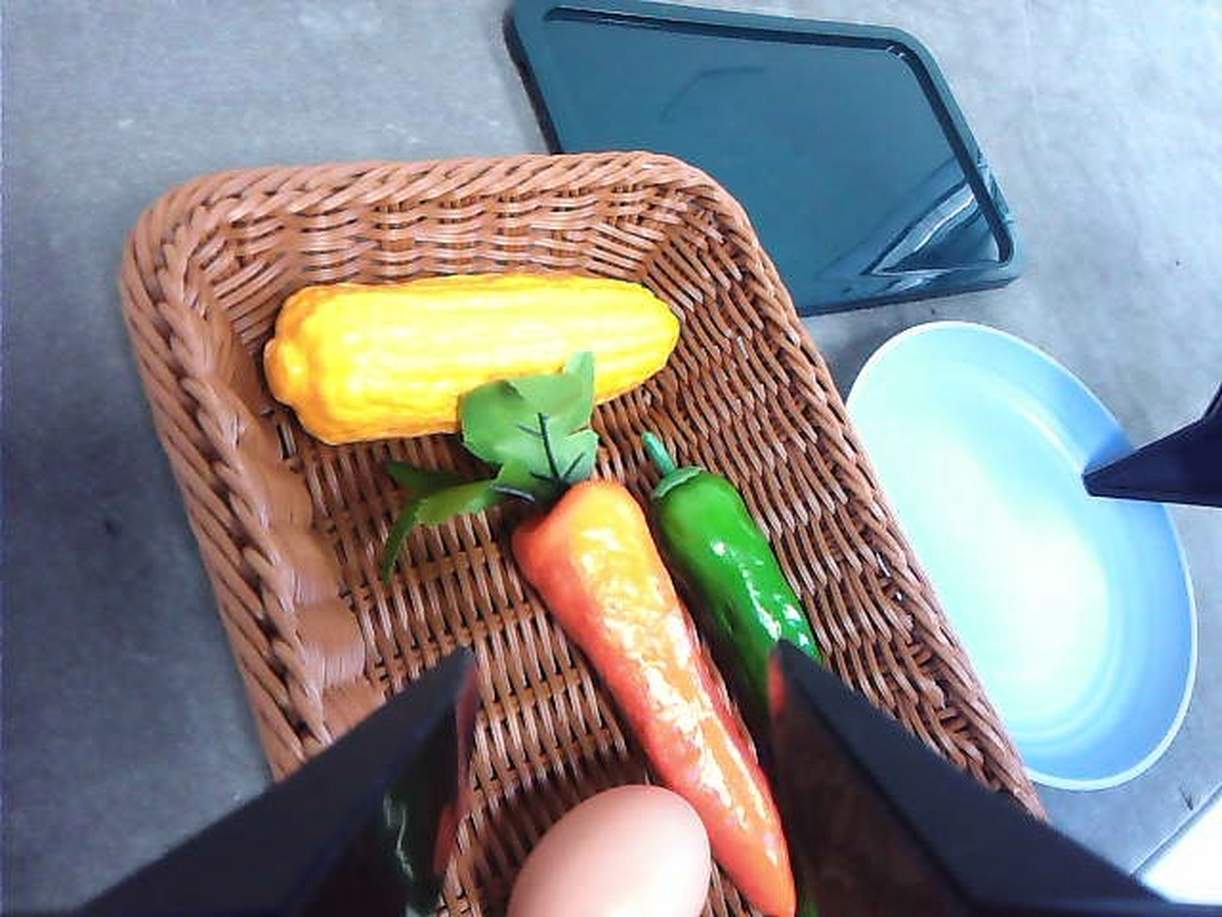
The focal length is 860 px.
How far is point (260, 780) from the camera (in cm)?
23.4
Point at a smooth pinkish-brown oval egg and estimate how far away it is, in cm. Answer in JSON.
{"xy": [625, 854], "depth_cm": 22.1}
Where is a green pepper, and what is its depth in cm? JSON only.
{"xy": [718, 553], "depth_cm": 27.6}
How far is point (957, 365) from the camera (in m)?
0.43
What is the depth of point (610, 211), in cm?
29.5
